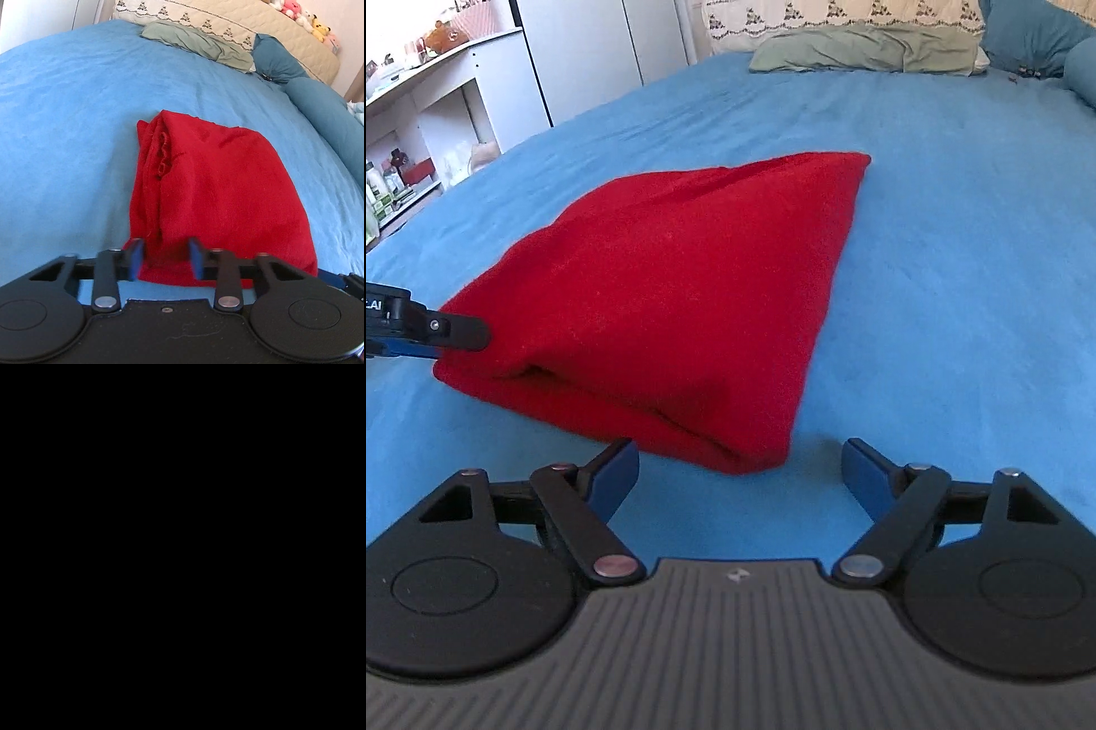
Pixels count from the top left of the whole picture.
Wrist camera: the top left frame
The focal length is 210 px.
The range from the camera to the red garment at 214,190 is 0.180 meters.
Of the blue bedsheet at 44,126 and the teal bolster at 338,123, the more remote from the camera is the teal bolster.
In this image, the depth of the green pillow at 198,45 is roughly 0.922 meters.
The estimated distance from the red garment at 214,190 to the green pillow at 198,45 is 1.041 meters.
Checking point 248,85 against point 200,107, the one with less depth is point 200,107.
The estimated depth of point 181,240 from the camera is 0.145 meters.
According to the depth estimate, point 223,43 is 0.954 meters from the camera.
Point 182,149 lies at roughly 0.199 meters from the camera.
